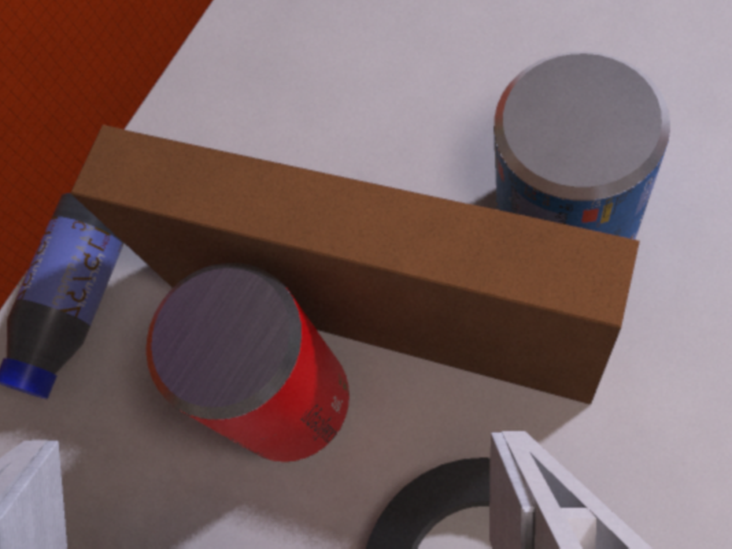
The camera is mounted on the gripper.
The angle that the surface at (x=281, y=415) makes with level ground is 90°.
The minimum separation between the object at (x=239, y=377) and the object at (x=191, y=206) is 0.3 inches.
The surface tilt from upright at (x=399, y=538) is 90°.
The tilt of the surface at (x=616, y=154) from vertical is 90°.
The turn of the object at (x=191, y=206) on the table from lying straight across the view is 18°.
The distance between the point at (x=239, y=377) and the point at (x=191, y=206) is 2.9 inches.
